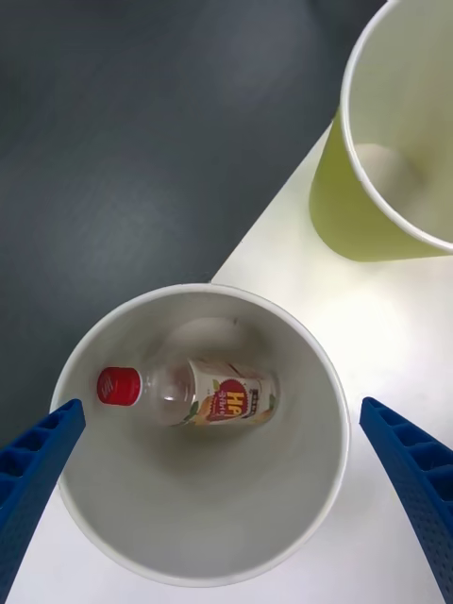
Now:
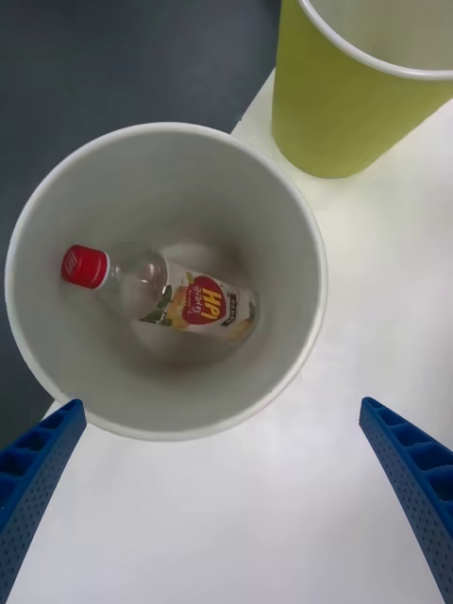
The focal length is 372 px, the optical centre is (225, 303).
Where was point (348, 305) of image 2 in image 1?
[366, 390]
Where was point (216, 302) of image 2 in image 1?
[239, 402]
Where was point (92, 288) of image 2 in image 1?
[127, 405]
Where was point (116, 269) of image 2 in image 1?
[148, 384]
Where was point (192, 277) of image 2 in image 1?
[217, 384]
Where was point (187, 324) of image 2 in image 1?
[210, 421]
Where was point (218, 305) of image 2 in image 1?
[240, 404]
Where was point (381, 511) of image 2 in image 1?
[376, 590]
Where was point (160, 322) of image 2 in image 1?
[185, 424]
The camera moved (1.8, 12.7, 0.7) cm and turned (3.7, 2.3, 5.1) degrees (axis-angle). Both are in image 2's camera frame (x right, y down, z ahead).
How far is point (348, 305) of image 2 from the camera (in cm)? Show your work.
Same point in image 1: (366, 390)
Lens distortion: small
Corrected for the turn = (366, 390) rotated by (-3.7, -2.3, -5.1) degrees = (360, 402)
Parallax in y = 402 − 305 = 97 px
Pixels from centre = 402 − 303 = 99 px
Depth = (focal length × move down − pixels from centre × move ahead) ÷ parallax = (372 × 12.7 − 99 × 0.7) ÷ 97 = (4724.4 − 69.3) ÷ 97 = 4655.1 ÷ 97 = 48.0 cm
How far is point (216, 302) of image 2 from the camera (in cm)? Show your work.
Same point in image 1: (239, 402)
Lens distortion: small
Corrected for the turn = (239, 402) rotated by (-3.7, -2.3, -5.1) degrees = (234, 427)
Parallax in y = 427 − 302 = 125 px
Pixels from centre = 427 − 303 = 124 px
Depth = (focal length × move down − pixels from centre × move ahead) ÷ parallax = (372 × 12.7 − 124 × 0.7) ÷ 125 = (4724.4 − 86.8) ÷ 125 = 4637.6 ÷ 125 = 37.1 cm
